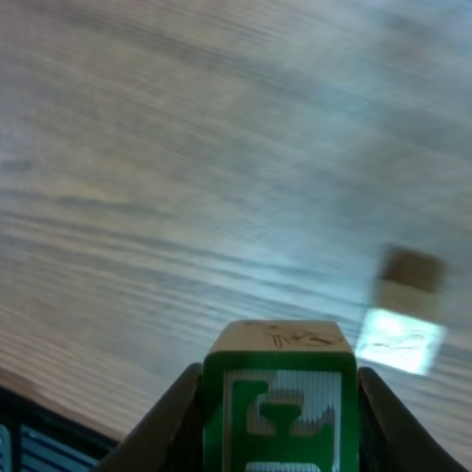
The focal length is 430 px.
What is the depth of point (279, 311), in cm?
24.3
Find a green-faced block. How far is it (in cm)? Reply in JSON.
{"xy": [279, 366], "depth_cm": 7.9}
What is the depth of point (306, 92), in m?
0.194
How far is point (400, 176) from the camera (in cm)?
19.7
